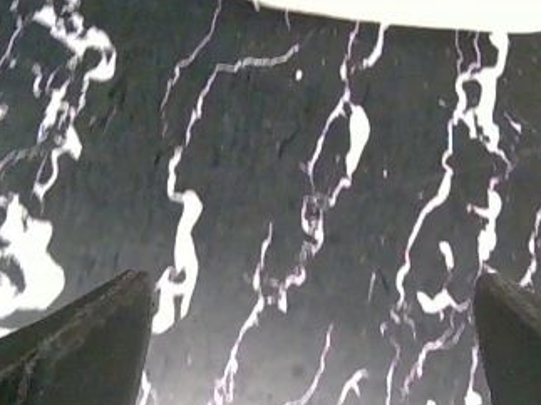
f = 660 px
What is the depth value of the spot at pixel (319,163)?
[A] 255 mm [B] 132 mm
A
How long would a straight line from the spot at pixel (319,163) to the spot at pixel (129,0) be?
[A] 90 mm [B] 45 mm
A
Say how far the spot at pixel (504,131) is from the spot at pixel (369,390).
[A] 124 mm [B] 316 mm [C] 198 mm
A
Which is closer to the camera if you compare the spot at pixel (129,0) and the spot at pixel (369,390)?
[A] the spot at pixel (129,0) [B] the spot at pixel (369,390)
A
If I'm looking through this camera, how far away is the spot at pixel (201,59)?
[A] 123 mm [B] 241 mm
B
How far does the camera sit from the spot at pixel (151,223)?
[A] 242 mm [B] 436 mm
A
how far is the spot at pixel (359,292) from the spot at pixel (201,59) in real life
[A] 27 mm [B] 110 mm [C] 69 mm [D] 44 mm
B
